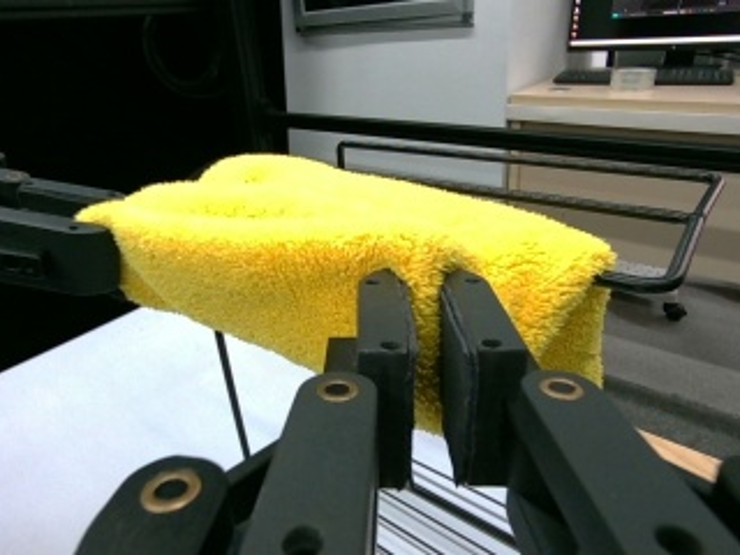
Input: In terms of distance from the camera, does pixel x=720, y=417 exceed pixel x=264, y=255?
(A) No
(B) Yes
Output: (B) Yes
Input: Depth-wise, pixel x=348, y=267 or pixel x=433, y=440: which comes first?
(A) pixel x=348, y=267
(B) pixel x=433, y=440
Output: (A) pixel x=348, y=267
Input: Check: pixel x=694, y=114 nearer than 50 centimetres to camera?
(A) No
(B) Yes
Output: (A) No
